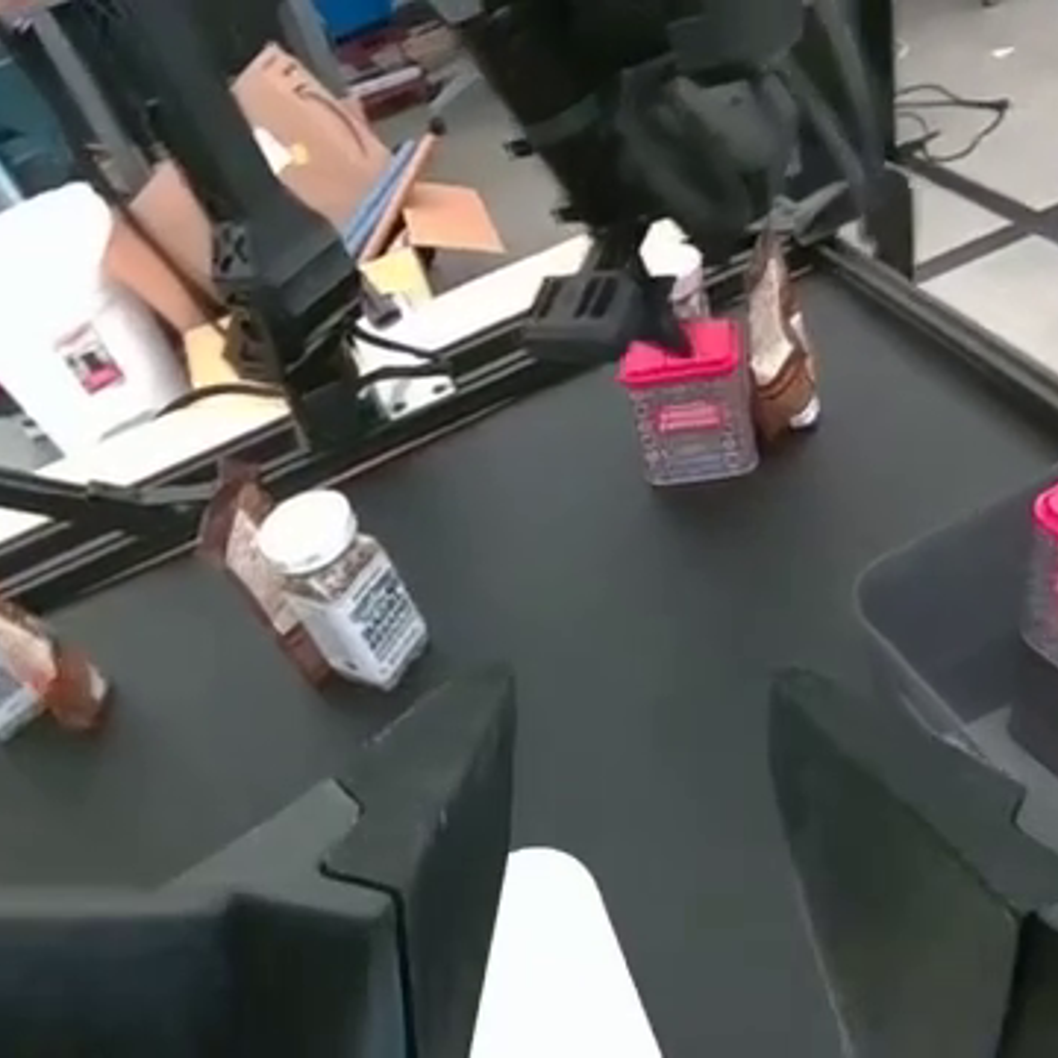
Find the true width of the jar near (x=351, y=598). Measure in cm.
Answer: 5.1 centimetres.
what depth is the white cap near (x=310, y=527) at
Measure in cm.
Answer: 45.9 centimetres.
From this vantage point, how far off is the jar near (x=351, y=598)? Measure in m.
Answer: 0.467 metres.
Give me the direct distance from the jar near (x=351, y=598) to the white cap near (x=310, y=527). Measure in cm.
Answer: 4.0 centimetres.
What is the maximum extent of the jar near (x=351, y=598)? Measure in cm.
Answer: 11.0 centimetres.
